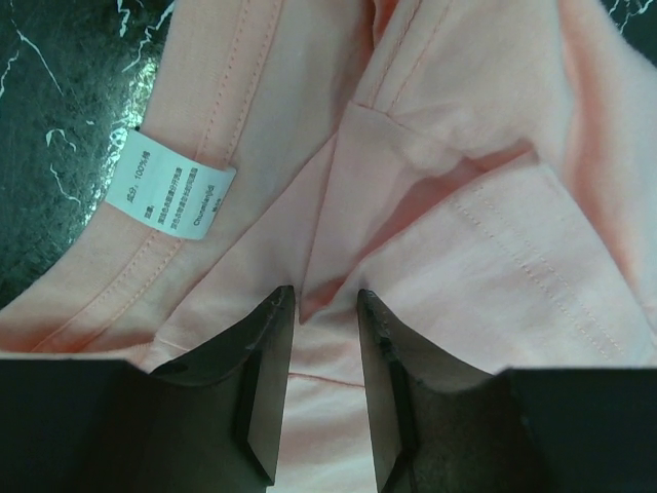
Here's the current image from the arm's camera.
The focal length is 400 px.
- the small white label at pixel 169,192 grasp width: 3.2 cm
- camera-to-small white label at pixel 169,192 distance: 12.1 cm
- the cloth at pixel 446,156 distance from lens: 12.9 cm
